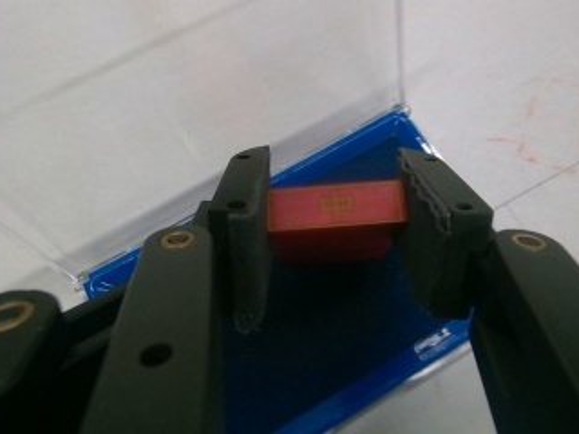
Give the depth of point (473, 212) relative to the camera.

It's roughly 77 millimeters from the lens.

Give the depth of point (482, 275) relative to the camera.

It's roughly 79 millimeters from the lens.

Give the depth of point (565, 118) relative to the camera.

It's roughly 162 millimeters from the lens.

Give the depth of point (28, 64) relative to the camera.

It's roughly 189 millimeters from the lens.

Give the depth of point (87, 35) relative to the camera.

It's roughly 193 millimeters from the lens.

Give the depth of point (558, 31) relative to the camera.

It's roughly 176 millimeters from the lens.

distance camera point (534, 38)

About 175 millimeters.

